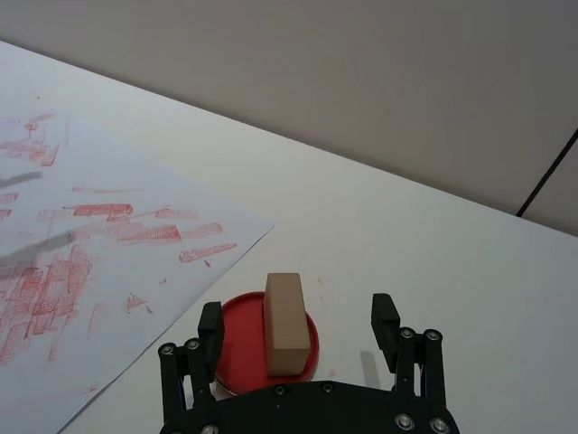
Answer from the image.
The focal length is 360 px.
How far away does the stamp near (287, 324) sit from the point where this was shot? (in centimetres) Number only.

17.8

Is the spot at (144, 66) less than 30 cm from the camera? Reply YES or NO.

NO

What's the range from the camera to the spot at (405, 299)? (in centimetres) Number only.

26.0

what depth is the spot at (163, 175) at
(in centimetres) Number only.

32.0

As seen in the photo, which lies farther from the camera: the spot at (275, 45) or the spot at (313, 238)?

spot at (275, 45)

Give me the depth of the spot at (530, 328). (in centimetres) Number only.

25.7

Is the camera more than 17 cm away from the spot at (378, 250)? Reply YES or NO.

YES

